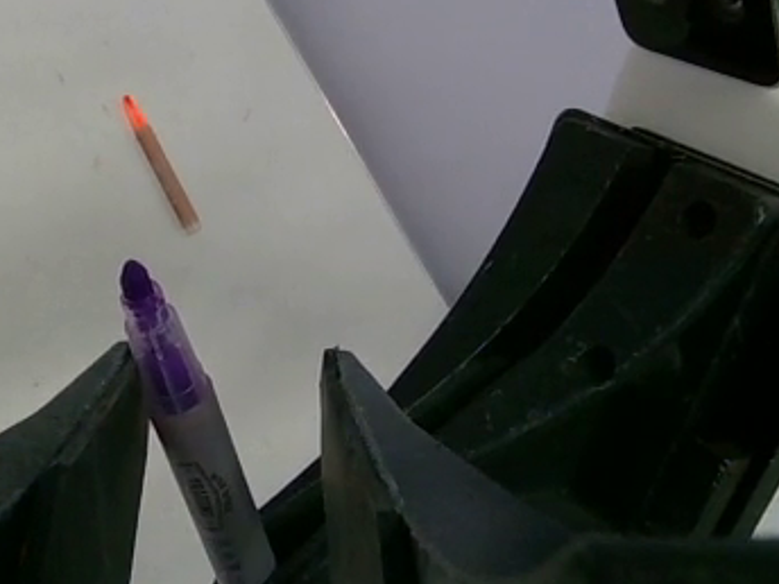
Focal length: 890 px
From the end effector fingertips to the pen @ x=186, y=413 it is 0.7in.
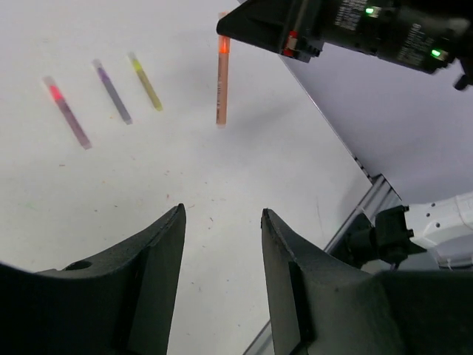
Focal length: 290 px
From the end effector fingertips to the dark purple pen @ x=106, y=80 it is 16.4in.
